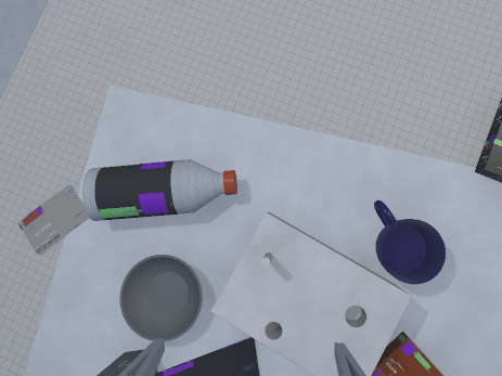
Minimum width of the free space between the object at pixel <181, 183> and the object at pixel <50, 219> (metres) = 0.022 m
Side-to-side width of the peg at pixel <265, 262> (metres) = 0.009 m
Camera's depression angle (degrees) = 84°
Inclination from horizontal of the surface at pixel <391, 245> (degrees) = 0°
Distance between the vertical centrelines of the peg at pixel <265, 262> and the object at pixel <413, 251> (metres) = 0.161 m
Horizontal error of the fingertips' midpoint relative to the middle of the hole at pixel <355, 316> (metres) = 0.103 m
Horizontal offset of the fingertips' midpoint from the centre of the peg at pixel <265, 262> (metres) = 0.011 m
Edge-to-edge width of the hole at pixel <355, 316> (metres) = 0.023 m
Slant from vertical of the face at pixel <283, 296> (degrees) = 90°
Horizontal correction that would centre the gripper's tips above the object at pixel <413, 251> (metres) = 0.150 m
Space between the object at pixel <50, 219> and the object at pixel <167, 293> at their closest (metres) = 0.099 m
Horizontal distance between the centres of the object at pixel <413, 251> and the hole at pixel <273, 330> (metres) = 0.176 m
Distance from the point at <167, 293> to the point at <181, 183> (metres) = 0.151 m
